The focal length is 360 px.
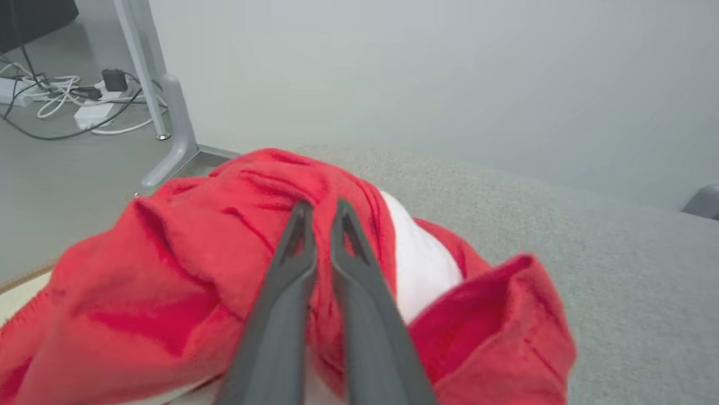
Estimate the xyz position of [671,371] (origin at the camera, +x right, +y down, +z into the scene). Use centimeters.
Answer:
(17.8, 9.7, 21.4)

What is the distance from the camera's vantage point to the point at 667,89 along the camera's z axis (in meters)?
0.478

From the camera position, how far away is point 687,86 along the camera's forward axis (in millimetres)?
469

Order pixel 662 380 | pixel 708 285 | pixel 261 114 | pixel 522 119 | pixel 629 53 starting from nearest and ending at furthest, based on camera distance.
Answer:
pixel 662 380 → pixel 708 285 → pixel 629 53 → pixel 522 119 → pixel 261 114

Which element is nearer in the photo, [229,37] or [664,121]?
[664,121]

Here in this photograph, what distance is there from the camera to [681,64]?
454mm

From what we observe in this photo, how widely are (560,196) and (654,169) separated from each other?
0.352 meters

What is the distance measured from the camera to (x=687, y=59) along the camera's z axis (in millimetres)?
449

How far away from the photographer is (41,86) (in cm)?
104.5

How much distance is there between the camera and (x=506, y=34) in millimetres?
491

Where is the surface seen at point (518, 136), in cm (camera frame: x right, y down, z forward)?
(25.3, -10.5, 58.7)

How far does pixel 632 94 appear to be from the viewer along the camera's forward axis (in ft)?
1.624

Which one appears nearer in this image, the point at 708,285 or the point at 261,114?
the point at 708,285

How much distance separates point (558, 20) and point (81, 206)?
0.936m

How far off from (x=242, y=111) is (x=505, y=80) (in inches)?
20.04

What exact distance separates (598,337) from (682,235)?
5.78 inches

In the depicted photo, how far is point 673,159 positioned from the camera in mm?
536

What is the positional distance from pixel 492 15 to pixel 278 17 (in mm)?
329

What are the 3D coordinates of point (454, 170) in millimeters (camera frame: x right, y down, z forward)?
(90, -31, 348)

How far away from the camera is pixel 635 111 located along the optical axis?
50.8 cm

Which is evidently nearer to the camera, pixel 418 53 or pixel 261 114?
pixel 418 53

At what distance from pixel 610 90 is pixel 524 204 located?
1.033 feet

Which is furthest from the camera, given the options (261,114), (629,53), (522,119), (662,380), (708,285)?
(261,114)
